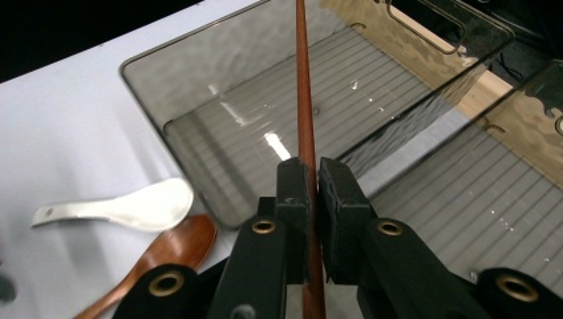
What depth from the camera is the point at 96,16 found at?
0.37 meters

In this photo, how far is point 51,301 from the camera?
203mm

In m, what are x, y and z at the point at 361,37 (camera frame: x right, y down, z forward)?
(0.092, -0.139, 0.325)

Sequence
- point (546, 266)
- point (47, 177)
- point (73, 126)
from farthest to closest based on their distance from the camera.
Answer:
point (73, 126) → point (47, 177) → point (546, 266)

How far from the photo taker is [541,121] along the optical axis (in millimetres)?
233

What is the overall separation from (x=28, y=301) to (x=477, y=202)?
0.34 meters

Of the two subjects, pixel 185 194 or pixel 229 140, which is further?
pixel 229 140

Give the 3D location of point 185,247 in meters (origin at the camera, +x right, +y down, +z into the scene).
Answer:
(-0.068, 0.062, 0.204)

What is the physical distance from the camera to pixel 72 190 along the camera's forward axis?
0.24m

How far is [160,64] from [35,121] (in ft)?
0.52

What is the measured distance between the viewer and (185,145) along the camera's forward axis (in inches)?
10.35

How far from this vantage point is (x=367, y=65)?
0.30 meters

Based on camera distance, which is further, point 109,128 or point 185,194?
point 109,128

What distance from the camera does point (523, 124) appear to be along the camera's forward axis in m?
0.24

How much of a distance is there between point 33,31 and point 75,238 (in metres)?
0.30

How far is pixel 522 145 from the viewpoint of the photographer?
25.0 centimetres

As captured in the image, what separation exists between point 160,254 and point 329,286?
0.403 feet
